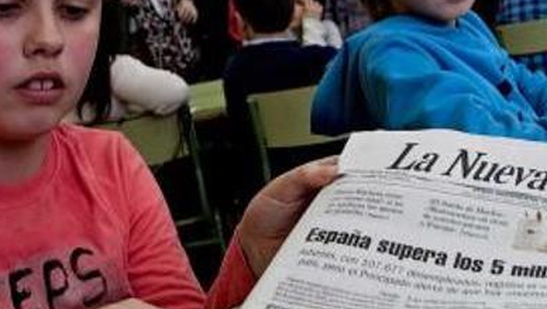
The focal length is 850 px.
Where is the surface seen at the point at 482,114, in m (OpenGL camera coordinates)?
(0.26, 0.05, -1.02)

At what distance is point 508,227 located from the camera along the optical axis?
1.69 feet

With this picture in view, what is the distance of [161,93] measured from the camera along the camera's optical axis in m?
2.35

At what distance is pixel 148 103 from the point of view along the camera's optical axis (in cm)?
236

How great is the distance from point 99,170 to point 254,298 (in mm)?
371

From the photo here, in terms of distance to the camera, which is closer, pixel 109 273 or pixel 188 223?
pixel 109 273

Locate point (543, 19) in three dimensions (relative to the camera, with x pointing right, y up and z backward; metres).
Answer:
(1.26, 0.63, -3.81)

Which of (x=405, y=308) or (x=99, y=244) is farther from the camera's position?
(x=99, y=244)

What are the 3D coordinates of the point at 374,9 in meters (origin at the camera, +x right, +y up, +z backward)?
(0.17, 0.25, -1.43)

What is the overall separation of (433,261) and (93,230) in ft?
1.22

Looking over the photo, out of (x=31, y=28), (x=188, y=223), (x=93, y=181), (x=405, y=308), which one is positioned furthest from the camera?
(x=188, y=223)

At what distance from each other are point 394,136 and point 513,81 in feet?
2.55

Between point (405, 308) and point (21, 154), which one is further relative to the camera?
point (21, 154)

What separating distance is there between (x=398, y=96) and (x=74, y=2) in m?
0.51

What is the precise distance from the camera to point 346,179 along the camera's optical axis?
57 cm

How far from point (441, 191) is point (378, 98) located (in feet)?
2.05

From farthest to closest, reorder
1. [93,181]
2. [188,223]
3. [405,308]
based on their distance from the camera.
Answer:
[188,223]
[93,181]
[405,308]

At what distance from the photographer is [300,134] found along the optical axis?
90.3 inches

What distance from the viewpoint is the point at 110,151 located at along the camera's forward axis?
33.7 inches

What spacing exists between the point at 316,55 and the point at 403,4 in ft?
4.07

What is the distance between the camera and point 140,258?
2.59 feet

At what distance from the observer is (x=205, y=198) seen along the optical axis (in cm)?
250

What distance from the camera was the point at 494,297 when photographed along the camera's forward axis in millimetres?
455
